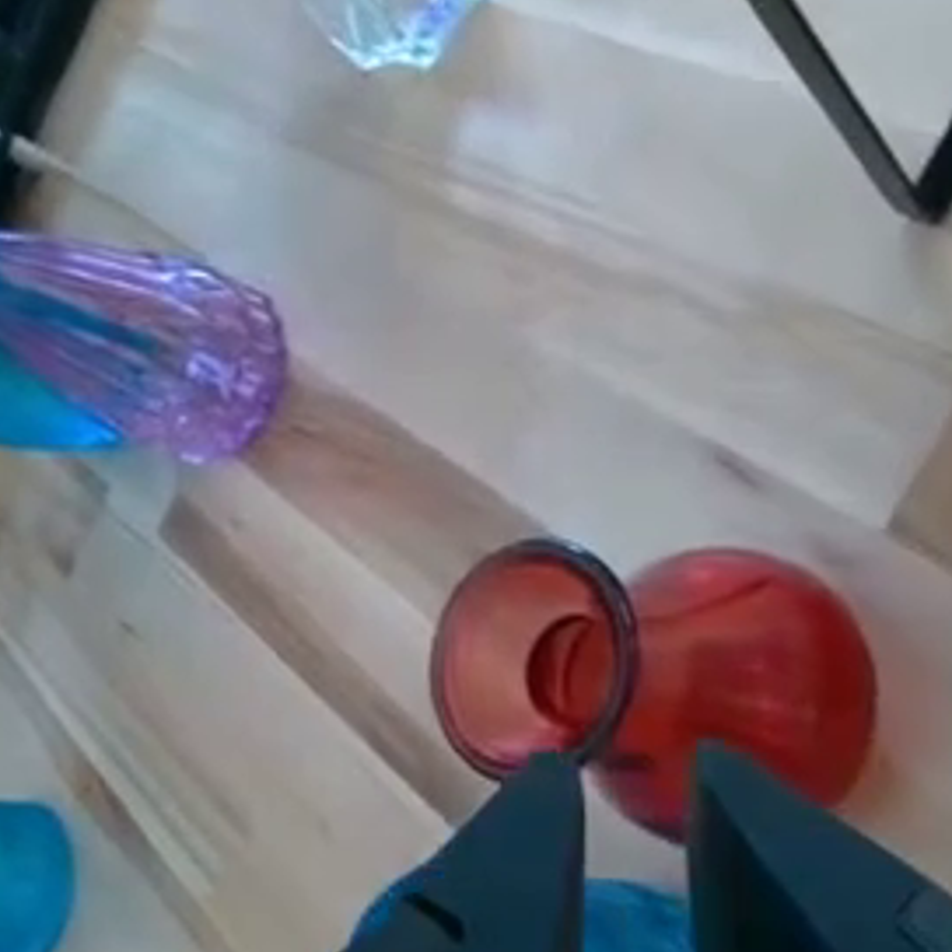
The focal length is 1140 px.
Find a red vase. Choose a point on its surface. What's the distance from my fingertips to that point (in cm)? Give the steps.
Where the fingertips would meet: pixel (637, 796), depth ≈ 10.9 cm
Red vase: pixel (544, 621), depth ≈ 20.0 cm
Forward = object depth - fingertip depth = 20.0 - 10.9 = 9.1 cm
Right of the fingertips ≈ -0.8 cm
Down from the fingertips ≈ -1.5 cm
Total distance = sqrt(forward^2 + right^2 + down^2) = sqrt(9.1^2 + (-0.8)^2 + (-1.5)^2) = 9.3 cm
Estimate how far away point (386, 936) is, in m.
0.07
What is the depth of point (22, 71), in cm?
53.4
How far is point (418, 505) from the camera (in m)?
0.36
